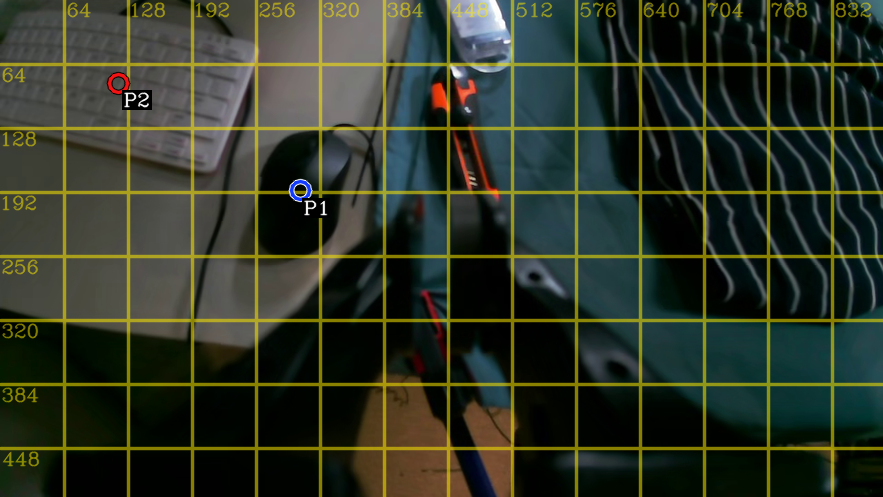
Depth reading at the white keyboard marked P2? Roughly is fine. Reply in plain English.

The distance between the camera and the white keyboard marked P2 comes out to 32 centimeters.

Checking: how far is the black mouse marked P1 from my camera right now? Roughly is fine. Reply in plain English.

The image puts the black mouse marked P1 at a depth of 28 centimeters.

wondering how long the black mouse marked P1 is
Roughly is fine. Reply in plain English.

From one end to the other, the black mouse marked P1 is roughly 10 centimeters.

